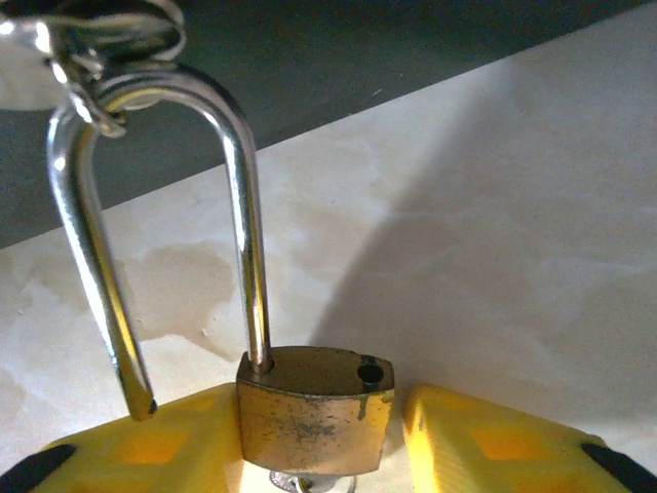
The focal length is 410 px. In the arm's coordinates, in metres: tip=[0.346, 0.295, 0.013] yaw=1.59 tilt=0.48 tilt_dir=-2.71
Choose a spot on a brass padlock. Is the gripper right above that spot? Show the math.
Brass padlock: pixel (313, 410)
Going straight down, the gripper lands at: (331, 403)
Error right in the picture ≈ 0.000 m
Error up in the picture ≈ 0.006 m
Picture right, in the arm's axes = (cos(yaw), sin(yaw)) = (cos(1.59), sin(1.59)) = (-0.019, 1.000)
Picture up, in the arm's axes = (-sin(yaw), cos(yaw)) = (-1.000, -0.019)
Move = error right × picture right + error up × picture up = 0.000 × (-0.019, 1.000) + 0.006 × (-1.000, -0.019) = (-0.006, 0.000) m
Target = tip + move = (0.346, 0.295) + (-0.006, 0.000) = (0.340, 0.295) m
Length of the move = √((-0.006)² + 0.000²) = 0.006 m
Lined up (within 0.02 m)? 0.006 < 0.02, so yes
